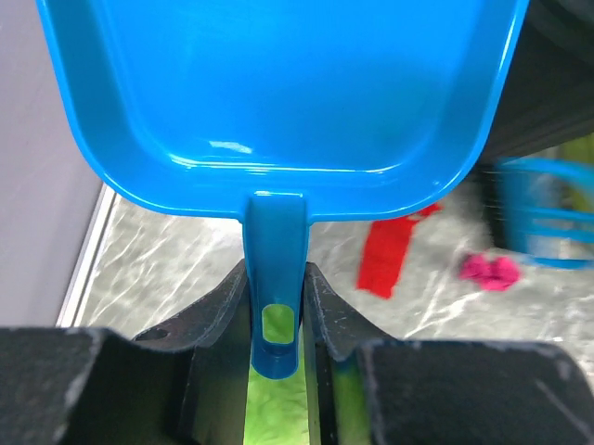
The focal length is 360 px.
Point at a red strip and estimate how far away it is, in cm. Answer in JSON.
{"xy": [385, 255], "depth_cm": 40.3}
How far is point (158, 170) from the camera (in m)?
0.119
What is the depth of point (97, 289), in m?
0.383
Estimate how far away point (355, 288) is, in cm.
39.9
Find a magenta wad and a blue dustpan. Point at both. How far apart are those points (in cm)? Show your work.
Magenta wad: at (492, 271), depth ≈ 39.3 cm
Blue dustpan: at (279, 93), depth ≈ 10.9 cm
Difference in the image plane ≈ 23.7 cm
Depth difference = 39.3 - 10.9 = 28.4 cm
Total distance = sqrt(difference in the image plane^2 + depth difference^2) = sqrt(23.7^2 + 28.4^2) = 37.0 cm
